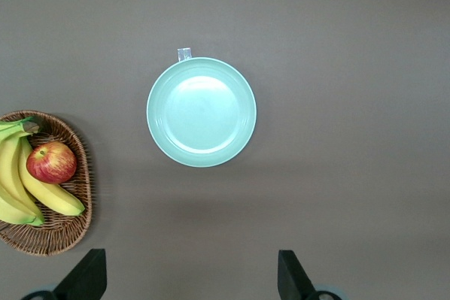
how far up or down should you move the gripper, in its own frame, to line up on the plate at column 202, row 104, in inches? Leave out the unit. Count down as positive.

-4.1

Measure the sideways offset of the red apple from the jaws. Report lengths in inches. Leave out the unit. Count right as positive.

-10.3

